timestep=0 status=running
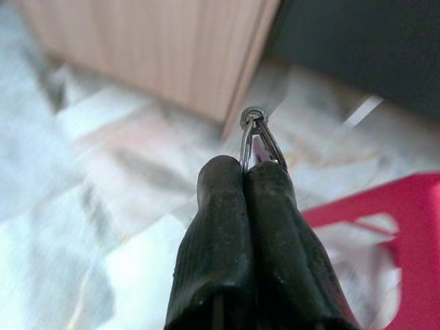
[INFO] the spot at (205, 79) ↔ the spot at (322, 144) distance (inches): 18
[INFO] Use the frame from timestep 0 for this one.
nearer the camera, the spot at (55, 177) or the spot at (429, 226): spot at (429, 226)
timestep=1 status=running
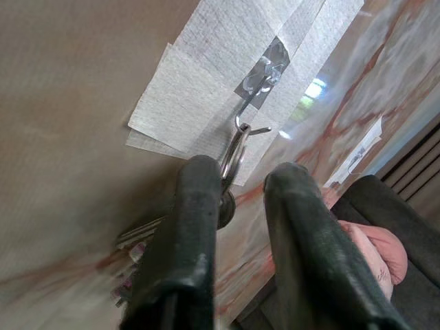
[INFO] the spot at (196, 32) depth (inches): 3
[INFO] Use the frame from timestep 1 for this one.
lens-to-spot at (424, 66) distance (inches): 12
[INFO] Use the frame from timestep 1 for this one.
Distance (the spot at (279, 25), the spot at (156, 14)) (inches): 2
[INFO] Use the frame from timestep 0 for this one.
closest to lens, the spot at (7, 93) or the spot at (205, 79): spot at (205, 79)
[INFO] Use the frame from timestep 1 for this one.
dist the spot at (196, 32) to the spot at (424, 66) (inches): 13
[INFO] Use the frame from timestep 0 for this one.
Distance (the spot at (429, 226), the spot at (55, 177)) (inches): 30
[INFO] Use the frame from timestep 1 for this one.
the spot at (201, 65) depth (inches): 3
